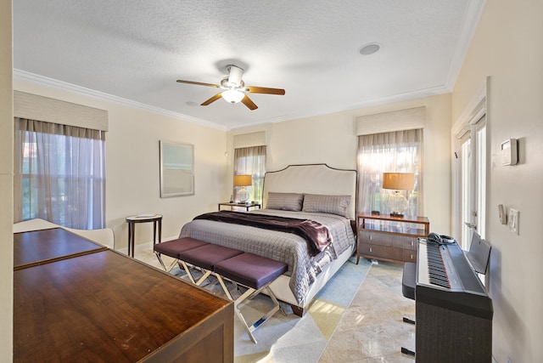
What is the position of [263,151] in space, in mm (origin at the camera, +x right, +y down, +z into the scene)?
(-179, -659, 5074)

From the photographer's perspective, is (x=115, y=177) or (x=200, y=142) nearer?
(x=115, y=177)

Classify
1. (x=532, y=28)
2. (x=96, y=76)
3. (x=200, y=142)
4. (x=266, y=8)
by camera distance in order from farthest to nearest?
(x=200, y=142) → (x=96, y=76) → (x=266, y=8) → (x=532, y=28)

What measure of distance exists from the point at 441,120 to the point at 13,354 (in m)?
4.30

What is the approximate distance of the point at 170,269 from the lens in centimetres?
297

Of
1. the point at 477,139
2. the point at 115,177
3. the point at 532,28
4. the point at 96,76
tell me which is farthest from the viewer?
the point at 115,177

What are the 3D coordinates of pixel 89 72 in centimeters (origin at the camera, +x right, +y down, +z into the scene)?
(-226, -135, 284)

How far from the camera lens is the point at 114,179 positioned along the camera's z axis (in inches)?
145

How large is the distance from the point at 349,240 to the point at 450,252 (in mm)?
1684

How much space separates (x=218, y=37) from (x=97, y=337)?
92.5 inches

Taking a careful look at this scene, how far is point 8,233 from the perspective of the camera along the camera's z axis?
41 centimetres

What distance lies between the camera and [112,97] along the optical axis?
11.8ft

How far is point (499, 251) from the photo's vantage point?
138cm

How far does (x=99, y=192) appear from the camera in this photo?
137 inches

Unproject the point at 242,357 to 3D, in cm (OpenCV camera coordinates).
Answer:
(-21, 127, 166)

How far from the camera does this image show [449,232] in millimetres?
3229

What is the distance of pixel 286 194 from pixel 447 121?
2707 millimetres

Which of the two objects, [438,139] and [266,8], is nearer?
[266,8]

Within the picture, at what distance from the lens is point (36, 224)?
2578mm

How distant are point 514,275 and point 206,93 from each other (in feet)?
12.2

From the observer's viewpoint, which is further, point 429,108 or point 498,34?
point 429,108

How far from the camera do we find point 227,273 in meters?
1.97

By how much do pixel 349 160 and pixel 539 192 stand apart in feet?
10.3
